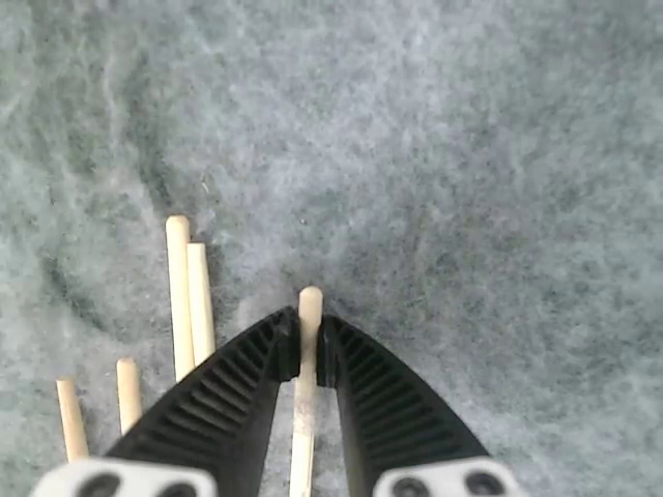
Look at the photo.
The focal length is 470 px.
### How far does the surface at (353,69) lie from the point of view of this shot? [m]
about 0.116m

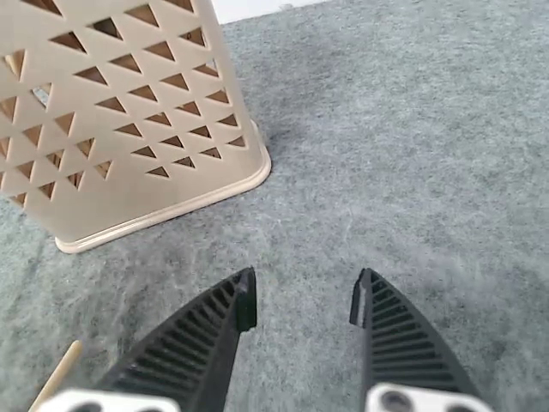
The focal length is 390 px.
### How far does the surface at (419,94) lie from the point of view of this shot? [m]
about 0.263m

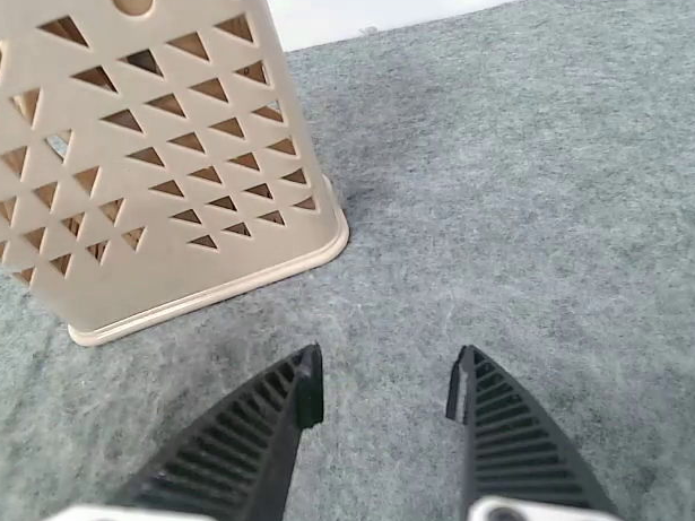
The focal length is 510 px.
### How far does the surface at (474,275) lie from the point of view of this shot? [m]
about 0.212m

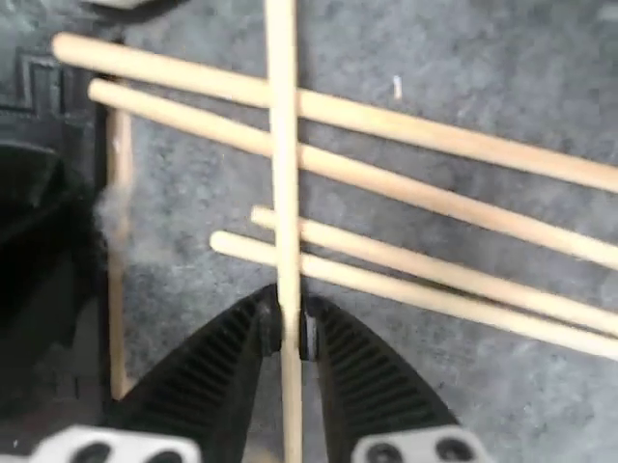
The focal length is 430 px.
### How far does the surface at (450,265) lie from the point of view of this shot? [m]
about 0.116m

